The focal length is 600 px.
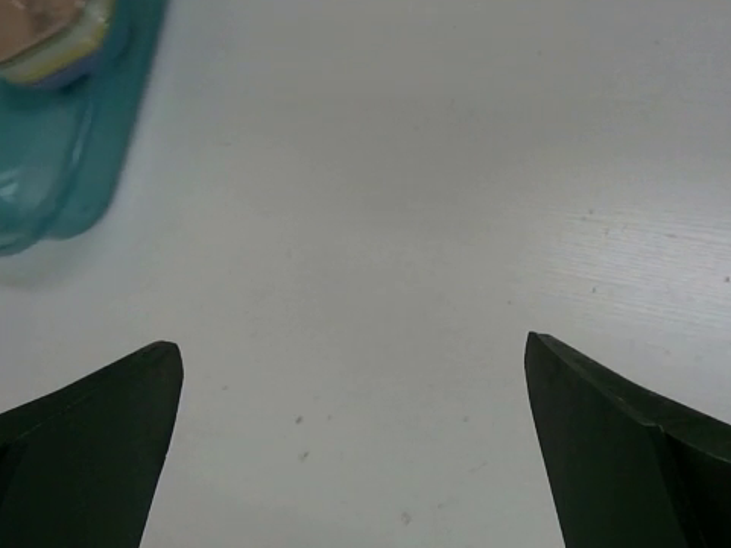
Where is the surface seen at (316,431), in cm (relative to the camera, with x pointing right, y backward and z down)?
(-3.7, -45.6, 12.0)

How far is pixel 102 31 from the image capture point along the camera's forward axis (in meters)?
0.536

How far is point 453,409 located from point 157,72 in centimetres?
41.6

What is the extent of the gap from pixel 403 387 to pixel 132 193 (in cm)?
30.7

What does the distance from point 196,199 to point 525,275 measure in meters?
0.288

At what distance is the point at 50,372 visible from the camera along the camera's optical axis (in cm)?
53.5

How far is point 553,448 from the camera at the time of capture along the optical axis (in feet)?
0.417

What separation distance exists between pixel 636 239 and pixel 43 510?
1.361ft

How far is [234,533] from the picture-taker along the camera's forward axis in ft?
1.500

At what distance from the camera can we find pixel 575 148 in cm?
44.7

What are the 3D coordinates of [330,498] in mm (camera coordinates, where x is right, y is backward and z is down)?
(-26, -442, 166)

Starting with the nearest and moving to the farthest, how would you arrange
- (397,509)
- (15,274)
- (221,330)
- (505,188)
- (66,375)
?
(397,509) → (505,188) → (221,330) → (66,375) → (15,274)

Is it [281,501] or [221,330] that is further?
[221,330]

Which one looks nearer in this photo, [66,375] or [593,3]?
[593,3]

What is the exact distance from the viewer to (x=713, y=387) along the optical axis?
38.9cm

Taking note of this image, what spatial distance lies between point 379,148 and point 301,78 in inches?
4.03

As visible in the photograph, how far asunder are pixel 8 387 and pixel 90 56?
1.030 feet

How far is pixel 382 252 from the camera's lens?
472 mm

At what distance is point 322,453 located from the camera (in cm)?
45.1

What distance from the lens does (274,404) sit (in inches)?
18.50

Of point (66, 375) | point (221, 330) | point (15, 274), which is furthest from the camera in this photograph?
point (15, 274)

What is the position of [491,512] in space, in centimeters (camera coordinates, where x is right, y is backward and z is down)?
(8.7, -41.0, 16.4)

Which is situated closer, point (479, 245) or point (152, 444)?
point (152, 444)
